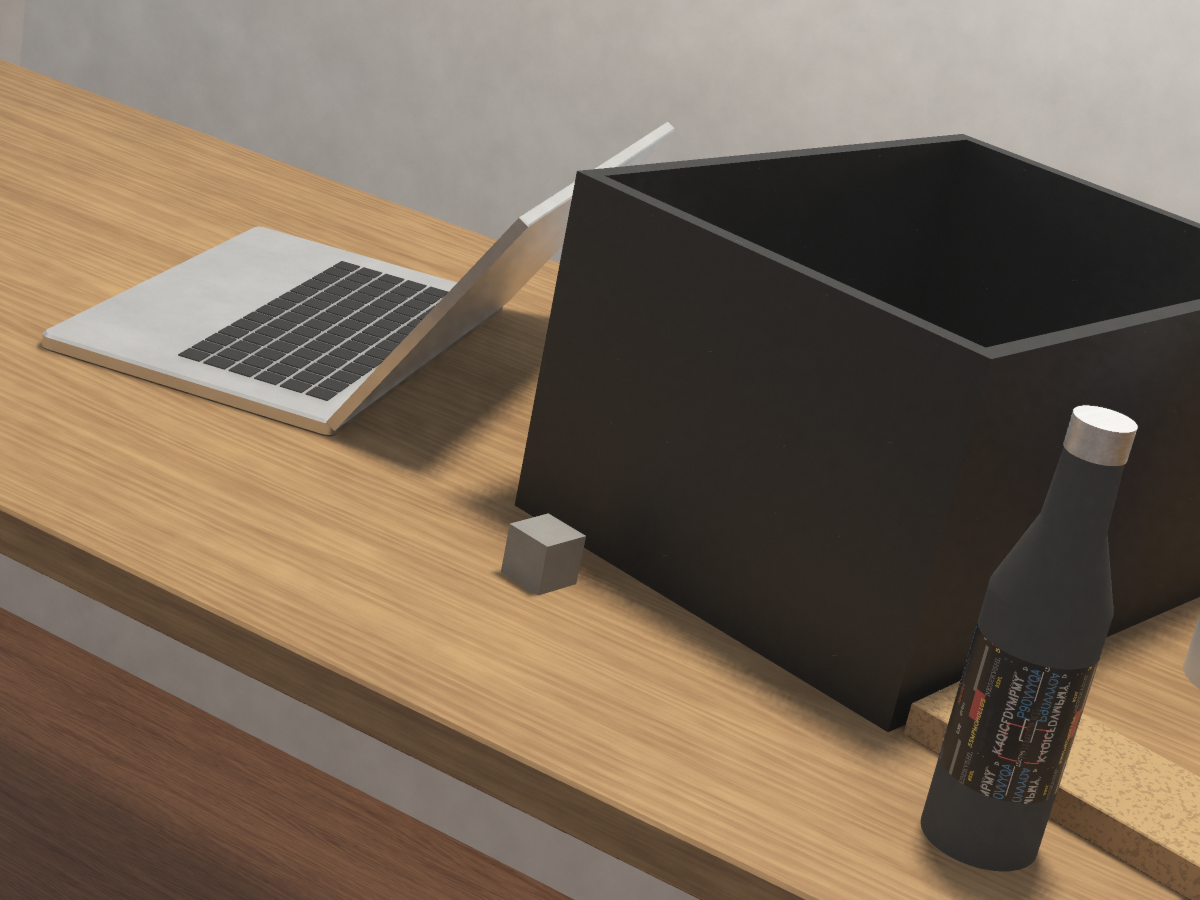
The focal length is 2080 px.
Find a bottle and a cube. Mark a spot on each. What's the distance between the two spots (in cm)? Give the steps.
Bottle: at (1032, 661), depth ≈ 97.6 cm
Cube: at (543, 554), depth ≈ 119.1 cm
Difference in the image plane ≈ 23.9 cm
Depth difference = 119.1 - 97.6 = 21.5 cm
Straight-line distance = sqrt(difference in the image plane^2 + depth difference^2) = sqrt(23.9^2 + 21.5^2) = 32.1 cm
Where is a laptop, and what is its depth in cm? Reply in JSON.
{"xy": [309, 317], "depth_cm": 150.8}
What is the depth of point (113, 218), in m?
1.664
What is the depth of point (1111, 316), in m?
1.431
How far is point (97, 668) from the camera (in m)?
2.675
